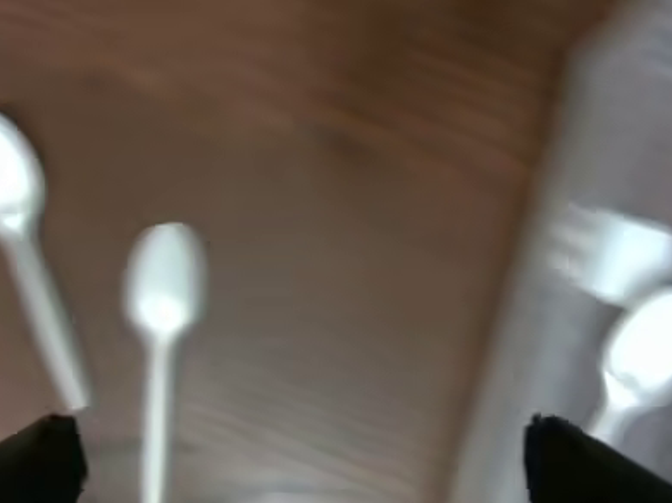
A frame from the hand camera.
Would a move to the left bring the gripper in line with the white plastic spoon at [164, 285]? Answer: yes
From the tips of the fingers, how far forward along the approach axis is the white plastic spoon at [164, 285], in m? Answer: 0.198m
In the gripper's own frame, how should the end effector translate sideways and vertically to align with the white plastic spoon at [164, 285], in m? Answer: left by 0.073m, down by 0.081m
